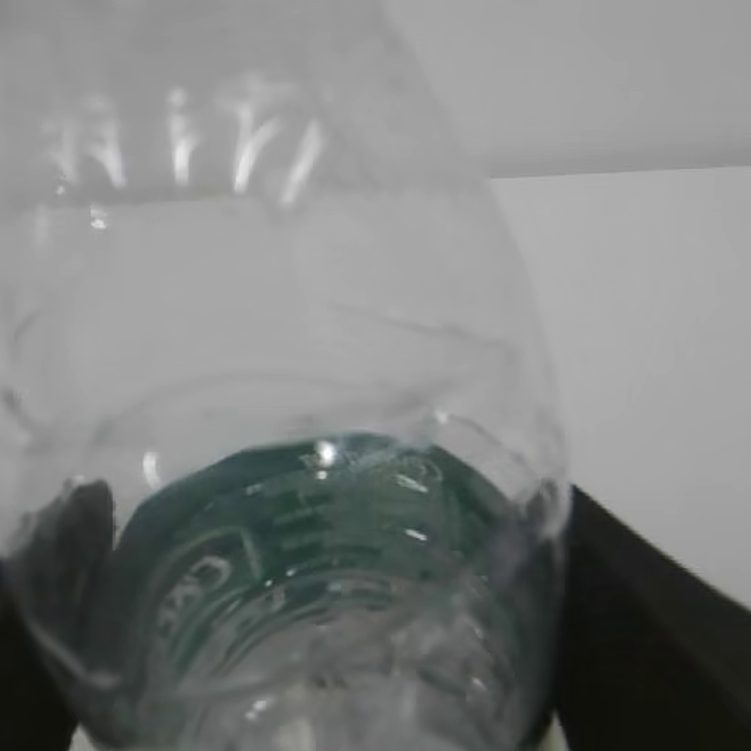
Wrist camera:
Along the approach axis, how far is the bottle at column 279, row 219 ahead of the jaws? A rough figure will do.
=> 262 mm
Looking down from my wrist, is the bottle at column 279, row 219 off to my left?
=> yes
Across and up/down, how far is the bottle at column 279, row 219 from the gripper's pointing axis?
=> left 11 mm and down 24 mm
